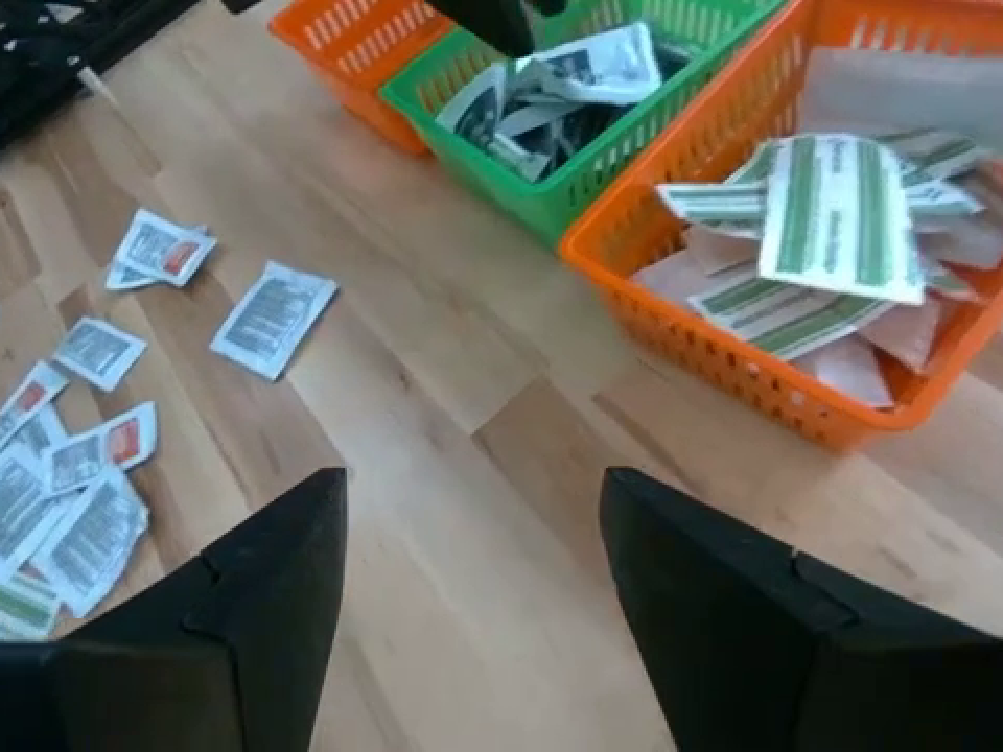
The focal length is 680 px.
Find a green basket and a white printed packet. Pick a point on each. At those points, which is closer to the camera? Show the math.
Green basket: at (423, 95), depth ≈ 31.1 cm
White printed packet: at (99, 351), depth ≈ 36.1 cm
Depths: 31.1 < 36.1
Closer: green basket
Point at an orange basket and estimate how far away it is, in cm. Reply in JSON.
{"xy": [623, 237], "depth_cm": 23.8}
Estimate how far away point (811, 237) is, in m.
0.196
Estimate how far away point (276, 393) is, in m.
0.308
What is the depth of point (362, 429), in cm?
28.3
